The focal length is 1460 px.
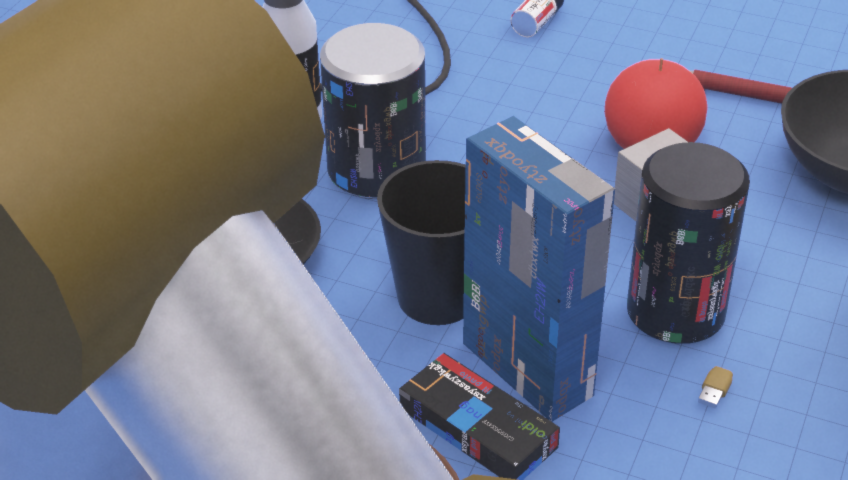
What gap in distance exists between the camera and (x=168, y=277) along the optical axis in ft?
1.486

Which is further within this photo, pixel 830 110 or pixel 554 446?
pixel 830 110

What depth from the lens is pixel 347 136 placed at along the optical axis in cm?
103.9

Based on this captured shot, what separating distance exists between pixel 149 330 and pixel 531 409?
18.34 inches

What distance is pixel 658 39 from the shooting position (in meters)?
1.233

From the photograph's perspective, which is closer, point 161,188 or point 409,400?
point 161,188

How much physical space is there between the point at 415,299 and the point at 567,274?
15.8 centimetres

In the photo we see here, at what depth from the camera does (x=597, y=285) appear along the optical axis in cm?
85.7

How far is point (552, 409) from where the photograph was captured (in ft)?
2.958

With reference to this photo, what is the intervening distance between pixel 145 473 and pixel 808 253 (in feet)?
1.947

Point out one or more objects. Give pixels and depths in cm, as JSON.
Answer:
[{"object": "cup", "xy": [425, 255], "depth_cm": 92.4}, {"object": "plug", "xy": [715, 386], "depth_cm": 92.1}]

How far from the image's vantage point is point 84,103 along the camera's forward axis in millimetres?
435

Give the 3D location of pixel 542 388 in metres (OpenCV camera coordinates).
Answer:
(0.073, 0.091, 0.901)

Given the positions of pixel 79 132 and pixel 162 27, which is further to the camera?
pixel 162 27

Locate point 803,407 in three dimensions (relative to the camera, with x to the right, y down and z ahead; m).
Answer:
(0.238, 0.105, 0.918)

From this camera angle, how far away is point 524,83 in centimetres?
118.6

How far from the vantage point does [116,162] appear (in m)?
0.433

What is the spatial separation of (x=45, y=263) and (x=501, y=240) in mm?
479
